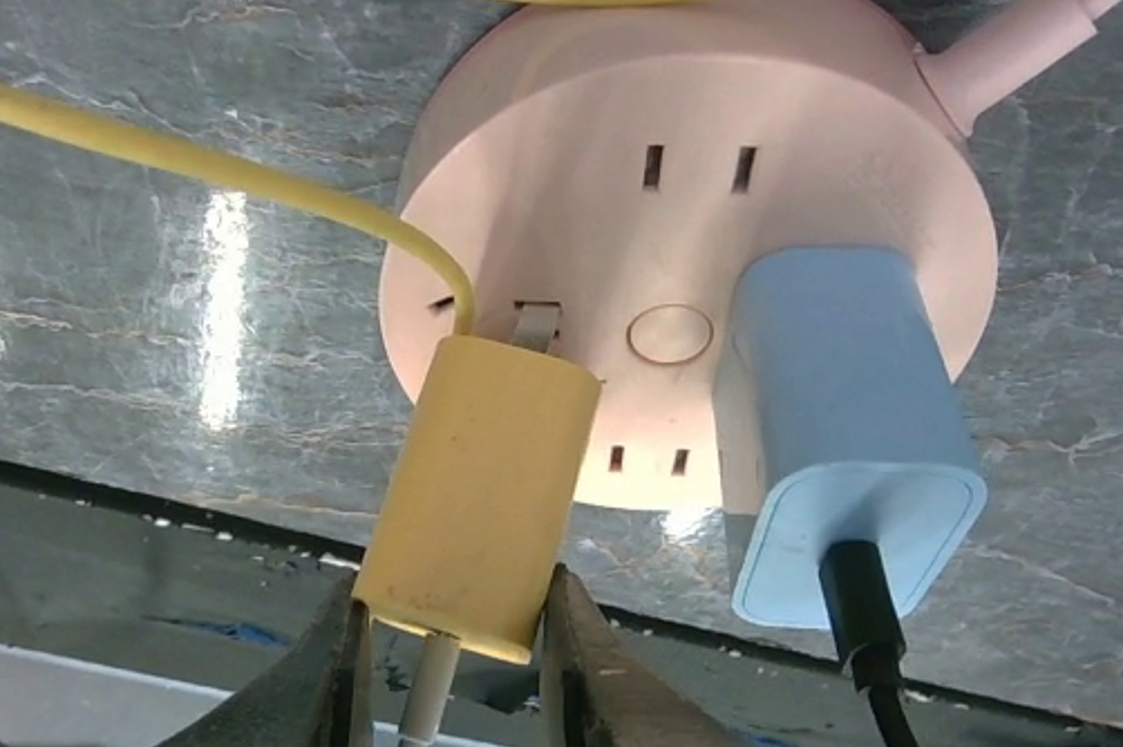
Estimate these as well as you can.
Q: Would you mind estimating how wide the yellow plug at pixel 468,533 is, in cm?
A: Maybe 2.6 centimeters.
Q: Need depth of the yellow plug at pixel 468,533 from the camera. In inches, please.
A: Depth: 4.9 inches.
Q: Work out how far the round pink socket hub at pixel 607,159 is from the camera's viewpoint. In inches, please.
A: Depth: 4.9 inches.
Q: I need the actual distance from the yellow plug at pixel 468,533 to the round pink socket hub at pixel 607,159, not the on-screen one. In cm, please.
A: That's roughly 5.6 centimeters.
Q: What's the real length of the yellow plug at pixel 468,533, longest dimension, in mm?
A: Probably 43 millimeters.
